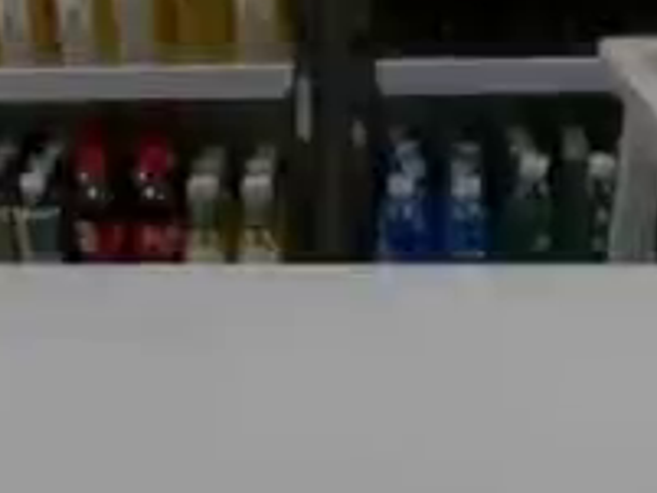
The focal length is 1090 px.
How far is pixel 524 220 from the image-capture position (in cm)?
138.8

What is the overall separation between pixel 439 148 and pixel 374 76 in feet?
0.80

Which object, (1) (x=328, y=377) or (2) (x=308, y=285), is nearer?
(1) (x=328, y=377)

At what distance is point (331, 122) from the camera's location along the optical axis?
1.31 m

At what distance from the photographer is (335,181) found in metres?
1.34

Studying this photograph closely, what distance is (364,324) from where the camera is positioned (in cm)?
55.5

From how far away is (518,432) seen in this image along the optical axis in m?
0.46

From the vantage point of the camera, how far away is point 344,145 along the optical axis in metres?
1.32

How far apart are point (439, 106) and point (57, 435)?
114.8 centimetres

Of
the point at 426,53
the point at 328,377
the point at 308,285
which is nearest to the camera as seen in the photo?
the point at 328,377

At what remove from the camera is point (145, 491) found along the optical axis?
420 mm

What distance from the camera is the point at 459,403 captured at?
19.12 inches

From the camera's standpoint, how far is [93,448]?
44.7cm

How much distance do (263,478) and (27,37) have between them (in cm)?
103.5

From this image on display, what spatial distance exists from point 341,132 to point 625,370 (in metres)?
0.83

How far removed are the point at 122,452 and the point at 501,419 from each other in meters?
0.16

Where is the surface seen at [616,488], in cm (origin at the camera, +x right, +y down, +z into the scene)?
(11.3, 9.5, 42.5)

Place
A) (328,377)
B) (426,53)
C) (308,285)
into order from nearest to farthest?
(328,377) → (308,285) → (426,53)

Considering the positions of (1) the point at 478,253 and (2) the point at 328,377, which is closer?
(2) the point at 328,377

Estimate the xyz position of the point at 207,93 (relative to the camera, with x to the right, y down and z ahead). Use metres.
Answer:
(-0.149, -0.182, 1.344)

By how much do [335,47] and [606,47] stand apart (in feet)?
0.96

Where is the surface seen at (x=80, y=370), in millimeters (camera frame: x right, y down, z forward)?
(-119, 59, 508)
